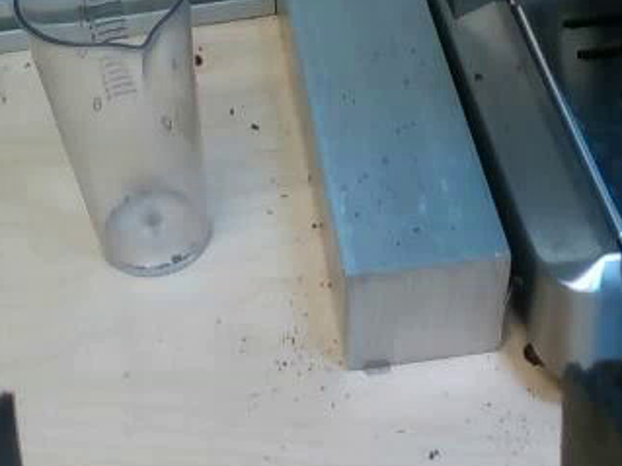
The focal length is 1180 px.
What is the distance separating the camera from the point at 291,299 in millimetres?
406

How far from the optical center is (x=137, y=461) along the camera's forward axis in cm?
36.9

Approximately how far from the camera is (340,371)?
1.270ft

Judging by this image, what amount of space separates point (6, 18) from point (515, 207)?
0.242 metres

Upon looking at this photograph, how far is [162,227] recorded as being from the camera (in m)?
0.398

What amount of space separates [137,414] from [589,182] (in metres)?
0.159

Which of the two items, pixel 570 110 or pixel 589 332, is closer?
pixel 589 332

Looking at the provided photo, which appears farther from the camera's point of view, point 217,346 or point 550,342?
point 217,346

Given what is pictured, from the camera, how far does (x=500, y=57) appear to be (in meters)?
0.403

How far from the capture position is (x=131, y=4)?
0.371 meters

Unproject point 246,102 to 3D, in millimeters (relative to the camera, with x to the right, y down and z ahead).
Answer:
(-26, -52, 470)

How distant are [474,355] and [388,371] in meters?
0.028

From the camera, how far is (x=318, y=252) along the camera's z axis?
41.9cm

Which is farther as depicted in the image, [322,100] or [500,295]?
[322,100]

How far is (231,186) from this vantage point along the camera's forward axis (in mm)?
441

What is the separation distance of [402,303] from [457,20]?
11.5 centimetres

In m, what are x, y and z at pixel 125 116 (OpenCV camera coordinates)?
(-0.055, -0.035, 0.348)

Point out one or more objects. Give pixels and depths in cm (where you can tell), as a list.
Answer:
- clear measuring glass (117, 98)
- thick metal bar (353, 30): 41.9 cm
